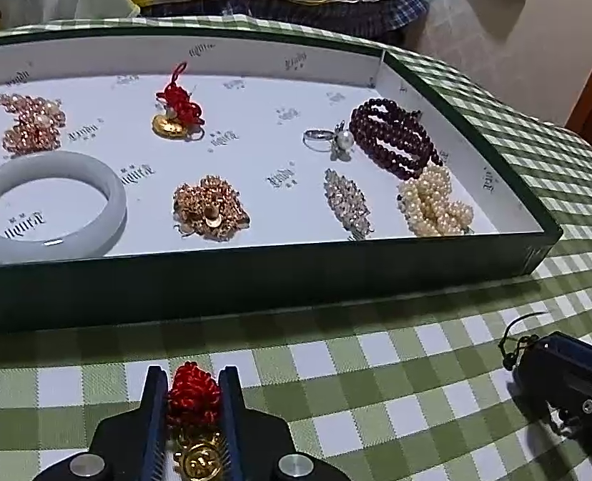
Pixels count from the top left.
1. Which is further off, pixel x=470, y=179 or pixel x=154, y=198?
pixel x=470, y=179
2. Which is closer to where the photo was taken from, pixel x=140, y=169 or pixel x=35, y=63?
pixel x=140, y=169
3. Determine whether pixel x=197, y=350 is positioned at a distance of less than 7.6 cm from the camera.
nope
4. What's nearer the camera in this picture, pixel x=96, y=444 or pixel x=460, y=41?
pixel x=96, y=444
